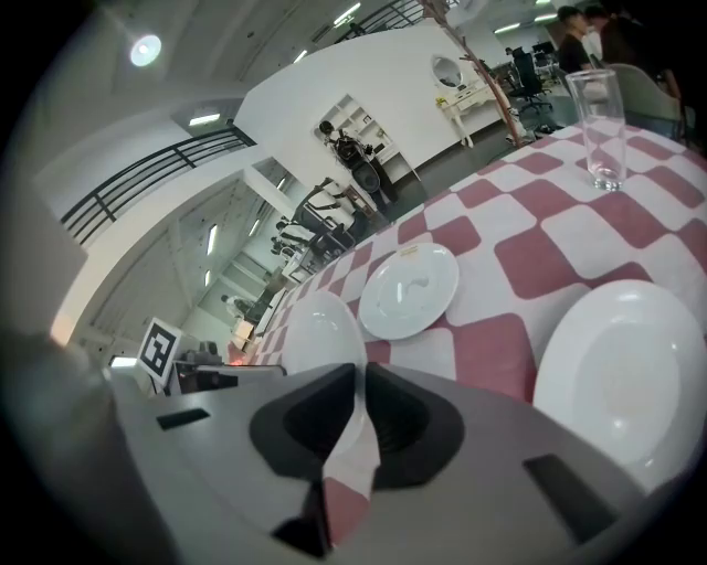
How far does the spot at pixel (326,184) lie from the point of view of this shot? In metres, please. Use a full sentence.
Answer:
The spot at pixel (326,184) appears at a camera distance of 2.82 metres.
Which has more distance from the camera: the spot at pixel (440,240) or the spot at pixel (418,161)? Use a full sentence.
Answer:
Of the two, the spot at pixel (418,161) and the spot at pixel (440,240), the farther is the spot at pixel (418,161).
From where this photo was taken, how far away is the spot at pixel (484,363)? In metres, please. Use a full sentence.
Answer:
In camera coordinates, the spot at pixel (484,363) has a depth of 0.11 metres.
From where this photo was taken, how far away is the spot at pixel (360,213)? In metres, please. Use a full sentence.
Answer:
From the viewpoint of this photo, the spot at pixel (360,213) is 3.01 metres away.
Less than 1 metre between the lens and the spot at pixel (250,174)? (yes/no)
Answer:
No.
